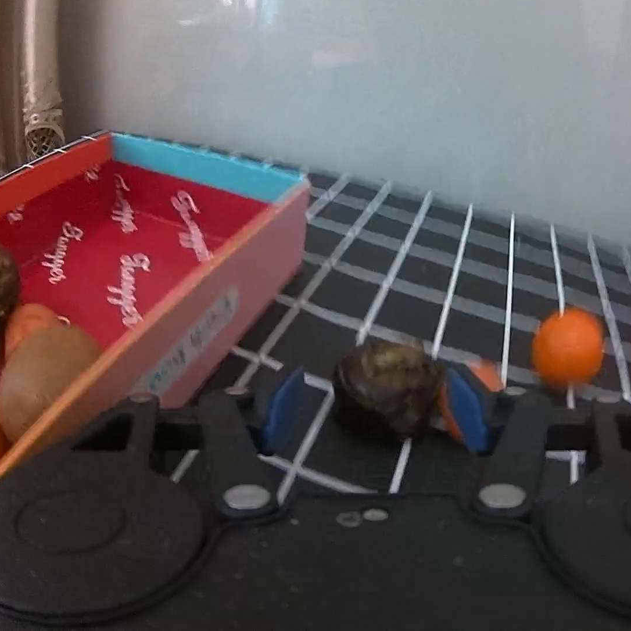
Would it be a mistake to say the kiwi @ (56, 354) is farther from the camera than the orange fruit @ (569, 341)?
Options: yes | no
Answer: yes
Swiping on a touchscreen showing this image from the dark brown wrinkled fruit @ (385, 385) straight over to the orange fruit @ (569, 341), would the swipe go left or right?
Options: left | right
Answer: right
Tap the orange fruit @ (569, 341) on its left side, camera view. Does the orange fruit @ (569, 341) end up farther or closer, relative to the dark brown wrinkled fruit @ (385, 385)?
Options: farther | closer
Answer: farther
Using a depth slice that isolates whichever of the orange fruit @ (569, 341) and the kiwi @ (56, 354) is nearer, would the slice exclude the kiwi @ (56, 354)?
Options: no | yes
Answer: no
